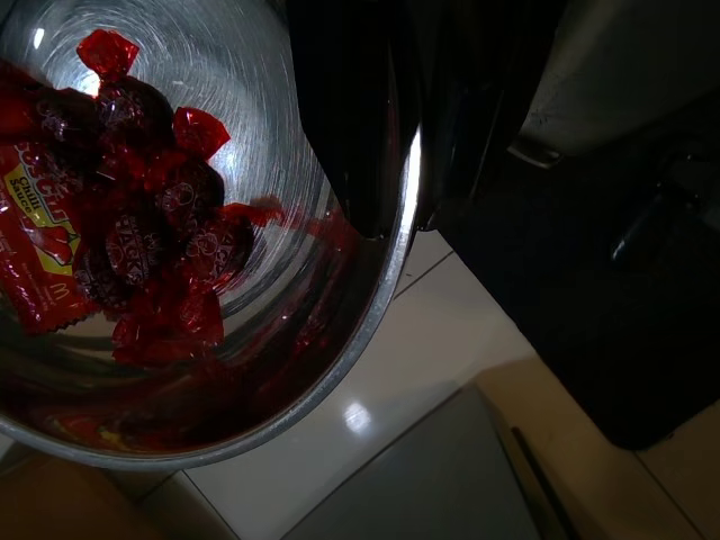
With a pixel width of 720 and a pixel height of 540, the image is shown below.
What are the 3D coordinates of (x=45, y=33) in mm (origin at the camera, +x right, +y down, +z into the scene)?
(-119, -87, 172)

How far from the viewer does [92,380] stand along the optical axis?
15.0cm

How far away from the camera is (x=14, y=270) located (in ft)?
0.482

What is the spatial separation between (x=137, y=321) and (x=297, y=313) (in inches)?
2.62

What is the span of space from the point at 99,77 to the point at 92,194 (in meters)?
0.040

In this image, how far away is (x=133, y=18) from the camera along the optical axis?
15.4 centimetres

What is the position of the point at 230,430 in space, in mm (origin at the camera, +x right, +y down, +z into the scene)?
(-35, 44, 122)

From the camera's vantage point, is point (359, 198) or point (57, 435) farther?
point (57, 435)

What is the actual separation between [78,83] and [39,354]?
9.9cm

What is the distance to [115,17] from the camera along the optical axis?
0.518ft

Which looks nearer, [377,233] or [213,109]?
[377,233]

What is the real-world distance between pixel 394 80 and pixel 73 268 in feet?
0.479

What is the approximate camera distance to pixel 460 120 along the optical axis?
0.063 metres

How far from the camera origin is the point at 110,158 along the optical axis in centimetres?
16.2

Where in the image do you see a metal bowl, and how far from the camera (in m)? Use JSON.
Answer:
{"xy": [383, 291], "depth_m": 0.094}

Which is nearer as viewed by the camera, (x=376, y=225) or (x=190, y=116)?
(x=376, y=225)

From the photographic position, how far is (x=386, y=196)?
0.077 metres

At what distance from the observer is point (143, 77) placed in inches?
5.93
